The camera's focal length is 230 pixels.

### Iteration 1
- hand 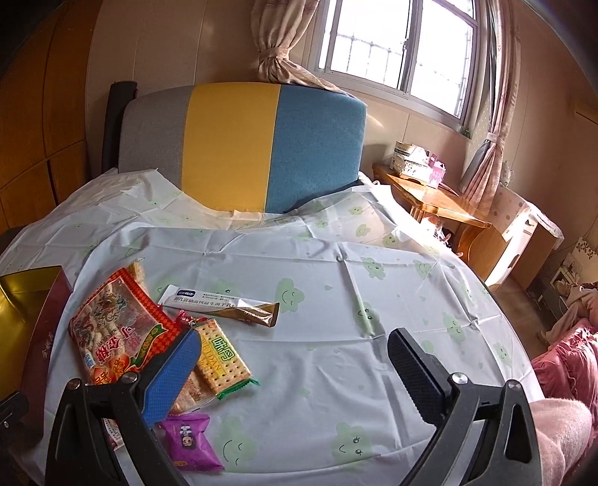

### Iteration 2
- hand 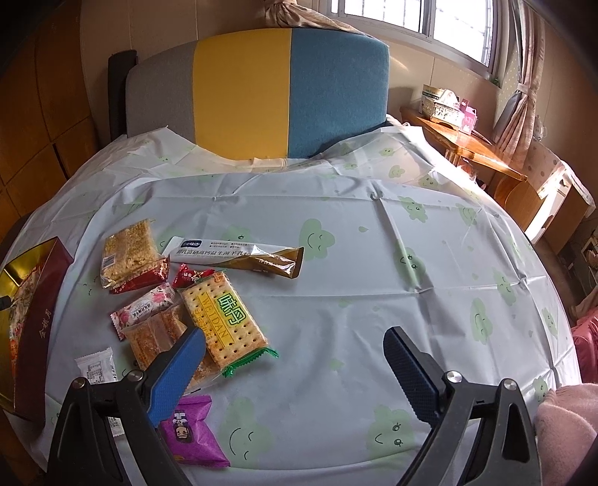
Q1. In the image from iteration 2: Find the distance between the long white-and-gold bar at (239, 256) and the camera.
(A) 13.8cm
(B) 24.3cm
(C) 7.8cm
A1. B

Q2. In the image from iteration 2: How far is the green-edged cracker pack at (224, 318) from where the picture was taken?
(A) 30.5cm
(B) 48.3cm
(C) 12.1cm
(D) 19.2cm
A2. D

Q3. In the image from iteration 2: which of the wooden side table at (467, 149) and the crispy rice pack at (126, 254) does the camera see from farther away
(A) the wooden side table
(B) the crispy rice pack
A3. A

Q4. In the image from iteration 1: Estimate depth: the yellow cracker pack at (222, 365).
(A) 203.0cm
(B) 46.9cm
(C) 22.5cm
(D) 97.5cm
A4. C

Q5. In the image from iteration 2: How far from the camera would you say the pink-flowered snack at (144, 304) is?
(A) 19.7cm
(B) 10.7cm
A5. A

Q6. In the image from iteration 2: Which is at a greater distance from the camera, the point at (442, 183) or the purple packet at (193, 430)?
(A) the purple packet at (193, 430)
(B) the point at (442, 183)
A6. B

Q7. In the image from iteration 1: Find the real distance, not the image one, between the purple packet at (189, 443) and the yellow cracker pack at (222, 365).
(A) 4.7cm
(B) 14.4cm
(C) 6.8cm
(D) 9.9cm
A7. D

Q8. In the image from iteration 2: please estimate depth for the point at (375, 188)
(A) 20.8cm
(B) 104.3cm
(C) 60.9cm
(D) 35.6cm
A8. D

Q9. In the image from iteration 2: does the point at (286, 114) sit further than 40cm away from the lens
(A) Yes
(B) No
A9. A

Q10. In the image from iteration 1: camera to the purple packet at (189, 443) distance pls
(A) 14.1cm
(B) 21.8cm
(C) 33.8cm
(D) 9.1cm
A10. A

